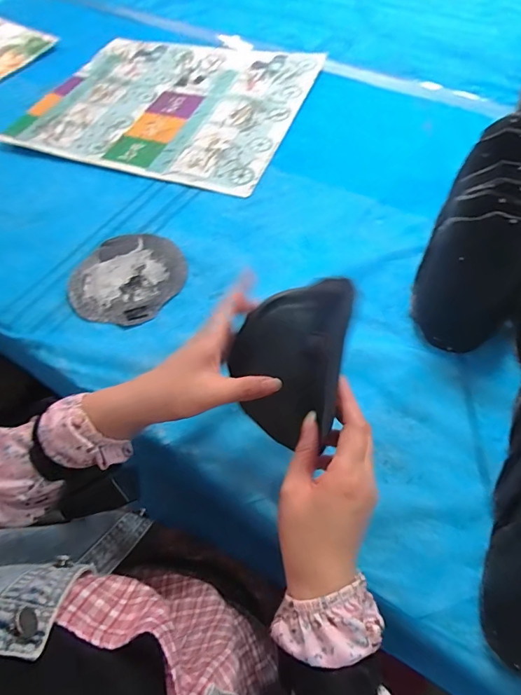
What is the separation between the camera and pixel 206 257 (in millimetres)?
553

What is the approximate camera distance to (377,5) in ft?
2.885

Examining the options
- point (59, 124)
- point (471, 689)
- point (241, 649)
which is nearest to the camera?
point (471, 689)

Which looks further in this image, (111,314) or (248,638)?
(111,314)

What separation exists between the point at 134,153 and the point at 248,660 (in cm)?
70.3

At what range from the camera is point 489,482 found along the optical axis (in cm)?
38.0

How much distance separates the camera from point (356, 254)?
1.734 ft

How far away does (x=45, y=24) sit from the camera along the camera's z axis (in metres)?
1.034

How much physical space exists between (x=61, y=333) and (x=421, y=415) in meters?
0.418

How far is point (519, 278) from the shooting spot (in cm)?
40.3

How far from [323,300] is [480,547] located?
0.811 ft

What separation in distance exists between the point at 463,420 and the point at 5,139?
833 millimetres

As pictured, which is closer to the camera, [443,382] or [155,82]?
[443,382]

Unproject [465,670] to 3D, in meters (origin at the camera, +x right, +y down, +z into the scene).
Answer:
(0.157, 0.248, 0.323)

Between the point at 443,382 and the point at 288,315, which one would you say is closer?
the point at 288,315

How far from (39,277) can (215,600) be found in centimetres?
44.7

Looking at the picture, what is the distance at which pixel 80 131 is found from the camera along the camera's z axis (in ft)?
2.424

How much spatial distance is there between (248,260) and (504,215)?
0.284 metres

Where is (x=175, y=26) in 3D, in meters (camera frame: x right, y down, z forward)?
(-0.203, -0.765, 1.005)

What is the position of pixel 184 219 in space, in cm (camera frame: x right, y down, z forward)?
(-10.8, -18.1, 59.8)

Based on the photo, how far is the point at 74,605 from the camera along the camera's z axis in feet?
0.818

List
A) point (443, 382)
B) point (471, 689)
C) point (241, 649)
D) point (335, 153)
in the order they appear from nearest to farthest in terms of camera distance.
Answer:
1. point (471, 689)
2. point (241, 649)
3. point (443, 382)
4. point (335, 153)

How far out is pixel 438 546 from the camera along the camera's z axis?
1.176 feet
